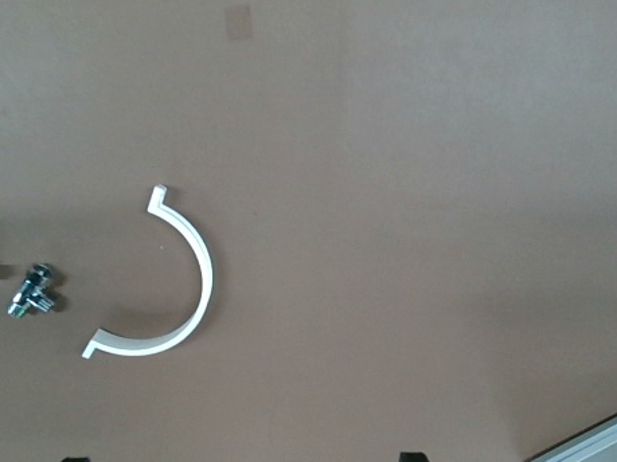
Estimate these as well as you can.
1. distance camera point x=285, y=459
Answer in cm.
Looks like 57.8 centimetres.
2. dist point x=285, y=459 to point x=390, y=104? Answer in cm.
Best guess: 40.2 centimetres.
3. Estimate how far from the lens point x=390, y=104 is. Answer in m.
About 0.509 metres from the camera.
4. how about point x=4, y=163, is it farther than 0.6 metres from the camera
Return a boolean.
false
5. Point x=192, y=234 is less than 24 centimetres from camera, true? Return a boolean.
false
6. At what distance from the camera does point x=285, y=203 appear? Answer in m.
It's roughly 0.521 metres from the lens.
